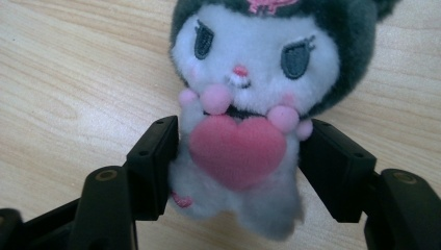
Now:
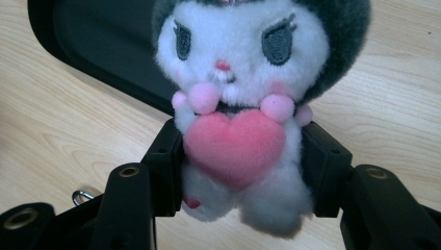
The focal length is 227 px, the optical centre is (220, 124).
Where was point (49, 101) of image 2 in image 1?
out of view
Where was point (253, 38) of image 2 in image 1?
moved
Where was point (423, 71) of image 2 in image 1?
out of view
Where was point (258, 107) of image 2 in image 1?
moved
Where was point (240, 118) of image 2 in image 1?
moved
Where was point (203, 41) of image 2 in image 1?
moved
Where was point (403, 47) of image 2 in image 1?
out of view
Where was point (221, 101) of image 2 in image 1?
moved
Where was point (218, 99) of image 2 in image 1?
moved
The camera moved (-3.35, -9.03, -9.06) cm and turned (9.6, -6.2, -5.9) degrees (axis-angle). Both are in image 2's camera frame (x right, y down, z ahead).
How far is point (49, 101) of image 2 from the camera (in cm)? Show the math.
Match in image 1: out of view, so can't triangulate
Depth by eye ≈ 26.8 cm
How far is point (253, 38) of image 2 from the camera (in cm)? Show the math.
Match in image 1: it moved, so can't triangulate
Depth by eye ≈ 6.6 cm
